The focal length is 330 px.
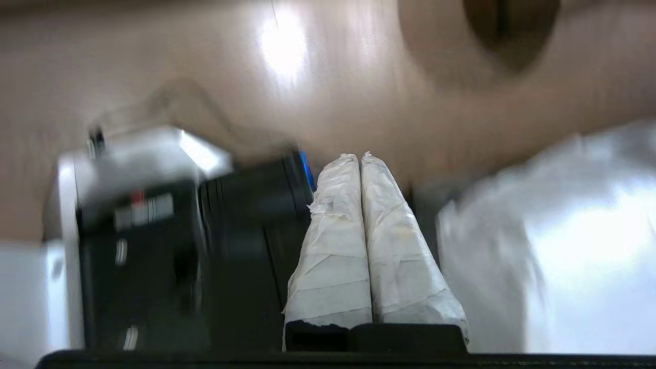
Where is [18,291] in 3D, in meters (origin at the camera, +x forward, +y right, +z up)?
(0.309, -0.295, -0.100)

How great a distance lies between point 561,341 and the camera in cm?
48.6

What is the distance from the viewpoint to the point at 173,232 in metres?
0.721

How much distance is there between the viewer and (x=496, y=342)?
0.593m

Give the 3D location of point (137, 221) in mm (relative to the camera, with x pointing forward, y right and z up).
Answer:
(714, -420, -79)

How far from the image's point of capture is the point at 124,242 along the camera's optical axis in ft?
2.386

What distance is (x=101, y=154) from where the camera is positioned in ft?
2.246

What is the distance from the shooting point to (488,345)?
0.623 m

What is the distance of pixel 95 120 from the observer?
2.921 feet

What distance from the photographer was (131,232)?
716 millimetres

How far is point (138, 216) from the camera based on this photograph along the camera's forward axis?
71.4 centimetres

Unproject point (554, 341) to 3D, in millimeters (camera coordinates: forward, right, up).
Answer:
(489, 335, -233)
